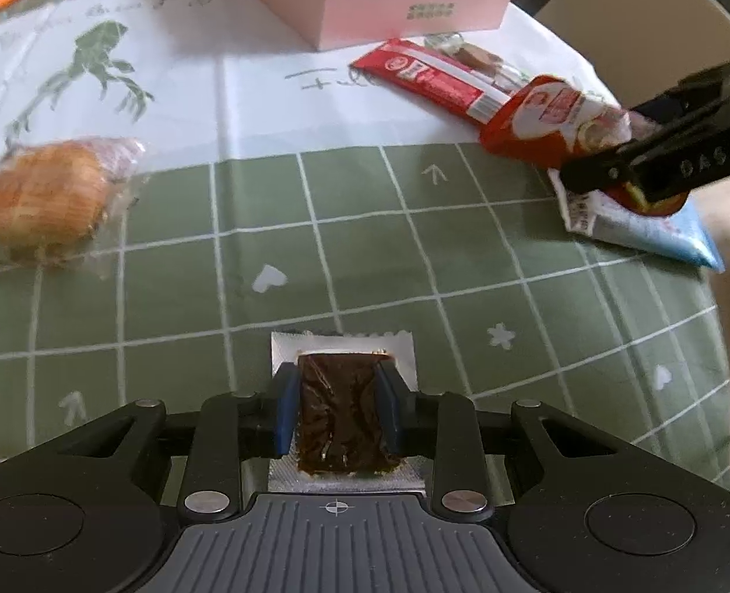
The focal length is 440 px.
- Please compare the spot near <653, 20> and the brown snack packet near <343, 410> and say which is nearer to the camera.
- the brown snack packet
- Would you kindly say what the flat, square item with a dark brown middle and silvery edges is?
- It is a small sealed packet with dark brown contents or a dark brown center.
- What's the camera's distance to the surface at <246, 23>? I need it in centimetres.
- 29.0 centimeters
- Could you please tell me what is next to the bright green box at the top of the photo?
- The box at the top is actually pink, and there is a red packet next to it.
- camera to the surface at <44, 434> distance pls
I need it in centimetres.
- 14.0 centimeters
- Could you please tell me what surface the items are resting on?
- A green and white patterned tablecloth.
